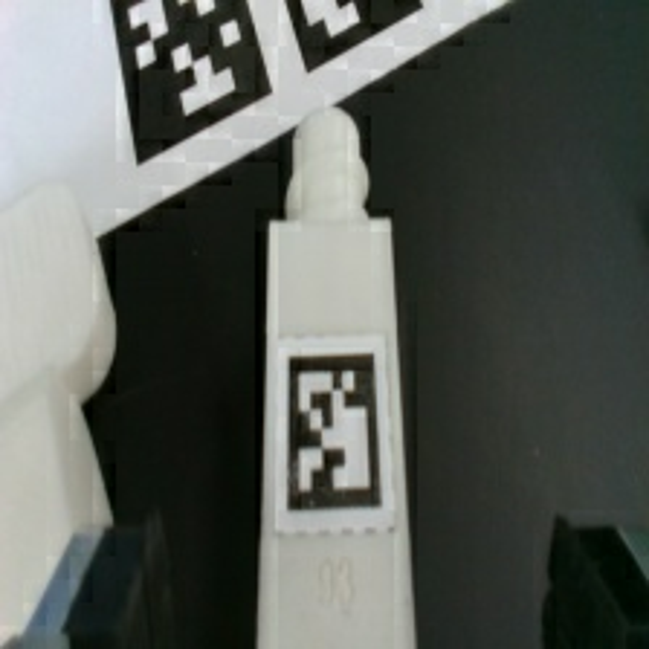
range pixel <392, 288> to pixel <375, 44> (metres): 0.082
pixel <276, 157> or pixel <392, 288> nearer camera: pixel <392, 288>
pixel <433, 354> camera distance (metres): 0.138
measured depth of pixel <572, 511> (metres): 0.126
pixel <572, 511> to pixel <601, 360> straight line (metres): 0.030
